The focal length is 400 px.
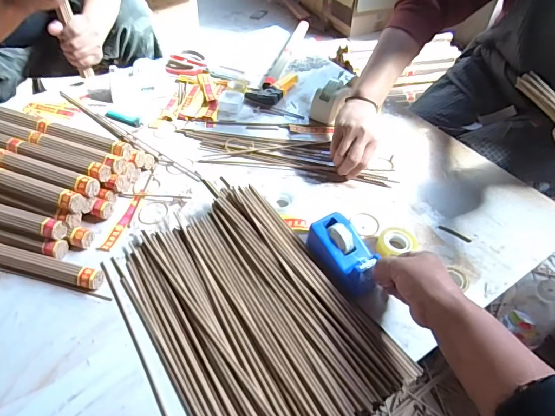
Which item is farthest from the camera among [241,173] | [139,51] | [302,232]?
[139,51]

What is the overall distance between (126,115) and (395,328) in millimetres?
578

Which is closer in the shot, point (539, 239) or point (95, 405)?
point (95, 405)

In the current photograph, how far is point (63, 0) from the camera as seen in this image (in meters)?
0.683

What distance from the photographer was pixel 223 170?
65.7 centimetres

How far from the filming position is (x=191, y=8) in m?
1.602

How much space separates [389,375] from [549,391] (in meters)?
0.154

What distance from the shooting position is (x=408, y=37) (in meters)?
0.655

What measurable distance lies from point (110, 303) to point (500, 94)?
2.717ft

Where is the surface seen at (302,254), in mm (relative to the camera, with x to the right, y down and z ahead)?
(32, 59, 520)

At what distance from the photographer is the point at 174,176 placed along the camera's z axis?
2.111 feet

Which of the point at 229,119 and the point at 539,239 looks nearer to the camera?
the point at 539,239

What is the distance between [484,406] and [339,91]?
54.6 cm

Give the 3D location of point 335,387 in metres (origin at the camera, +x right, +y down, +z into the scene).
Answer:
(0.058, 0.180, 0.412)

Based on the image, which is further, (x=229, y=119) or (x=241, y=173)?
(x=229, y=119)

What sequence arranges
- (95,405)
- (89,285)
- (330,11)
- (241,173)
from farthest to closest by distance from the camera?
(330,11) → (241,173) → (89,285) → (95,405)

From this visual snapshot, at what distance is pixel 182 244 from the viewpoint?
53.5 centimetres

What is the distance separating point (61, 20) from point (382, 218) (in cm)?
65.9

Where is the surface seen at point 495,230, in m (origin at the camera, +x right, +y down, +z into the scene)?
(0.308, 0.031, 0.589)

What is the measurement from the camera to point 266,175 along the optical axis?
651 mm

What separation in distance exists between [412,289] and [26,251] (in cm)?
47.4

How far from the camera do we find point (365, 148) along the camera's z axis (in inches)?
24.14

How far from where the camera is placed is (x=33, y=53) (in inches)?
39.78
